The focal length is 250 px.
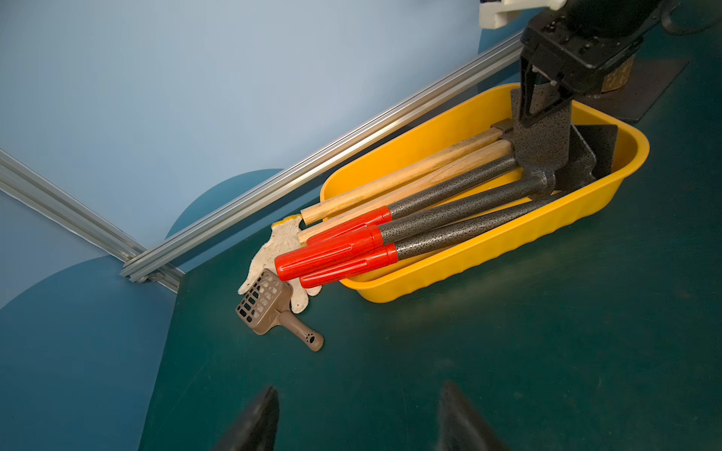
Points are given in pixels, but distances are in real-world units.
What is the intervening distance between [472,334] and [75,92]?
60.5 centimetres

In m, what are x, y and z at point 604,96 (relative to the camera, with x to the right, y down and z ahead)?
(0.376, -0.212, 0.382)

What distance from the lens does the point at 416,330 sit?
0.30m

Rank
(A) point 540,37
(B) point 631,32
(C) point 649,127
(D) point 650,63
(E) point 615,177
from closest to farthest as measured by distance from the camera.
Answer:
(B) point 631,32
(A) point 540,37
(E) point 615,177
(C) point 649,127
(D) point 650,63

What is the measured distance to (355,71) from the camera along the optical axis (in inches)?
16.99

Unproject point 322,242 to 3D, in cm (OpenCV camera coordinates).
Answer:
(-3.6, -0.2, 27.0)

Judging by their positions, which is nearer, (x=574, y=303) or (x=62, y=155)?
(x=574, y=303)

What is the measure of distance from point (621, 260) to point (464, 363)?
18.9cm

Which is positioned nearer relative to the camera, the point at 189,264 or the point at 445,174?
the point at 445,174

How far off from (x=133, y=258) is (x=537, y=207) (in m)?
0.68

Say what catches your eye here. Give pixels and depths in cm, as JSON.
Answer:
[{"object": "yellow-orange storage box", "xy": [508, 241], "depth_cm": 27.3}, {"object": "small hoe", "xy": [449, 212], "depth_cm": 28.0}]

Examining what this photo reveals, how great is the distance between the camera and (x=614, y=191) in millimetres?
254

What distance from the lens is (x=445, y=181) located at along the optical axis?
0.34 m

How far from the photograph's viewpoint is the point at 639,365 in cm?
21.2

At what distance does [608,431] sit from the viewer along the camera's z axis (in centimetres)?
19.8

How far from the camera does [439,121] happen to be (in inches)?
16.07

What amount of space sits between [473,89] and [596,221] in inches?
12.30

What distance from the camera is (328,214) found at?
0.36m
